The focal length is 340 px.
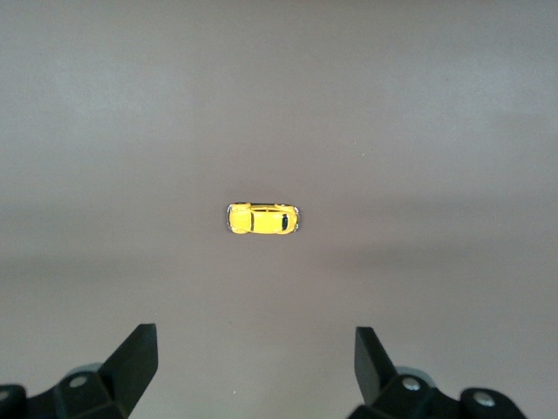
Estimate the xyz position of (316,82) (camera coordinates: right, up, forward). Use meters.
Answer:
(0.053, 0.191, 0.502)

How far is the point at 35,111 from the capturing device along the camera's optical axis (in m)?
0.500

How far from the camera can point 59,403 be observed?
0.318 feet

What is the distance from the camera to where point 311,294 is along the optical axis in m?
0.571

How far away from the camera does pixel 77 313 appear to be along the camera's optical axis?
57.0 centimetres

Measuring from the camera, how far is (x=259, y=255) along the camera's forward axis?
0.557 meters

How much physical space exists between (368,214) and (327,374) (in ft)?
0.983

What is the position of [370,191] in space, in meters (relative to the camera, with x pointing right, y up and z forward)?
(0.143, 0.031, 0.538)

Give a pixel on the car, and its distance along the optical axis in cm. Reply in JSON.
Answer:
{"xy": [262, 219], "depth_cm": 51.0}

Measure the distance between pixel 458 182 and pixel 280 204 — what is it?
0.287 metres

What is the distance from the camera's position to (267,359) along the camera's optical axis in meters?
0.594

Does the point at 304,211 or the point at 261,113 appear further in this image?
the point at 304,211

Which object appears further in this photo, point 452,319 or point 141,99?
point 452,319

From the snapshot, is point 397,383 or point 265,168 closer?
point 397,383

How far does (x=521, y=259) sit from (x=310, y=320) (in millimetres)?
371

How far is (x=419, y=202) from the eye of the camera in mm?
543

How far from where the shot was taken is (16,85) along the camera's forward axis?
1.616 feet

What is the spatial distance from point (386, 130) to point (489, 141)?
16.5cm
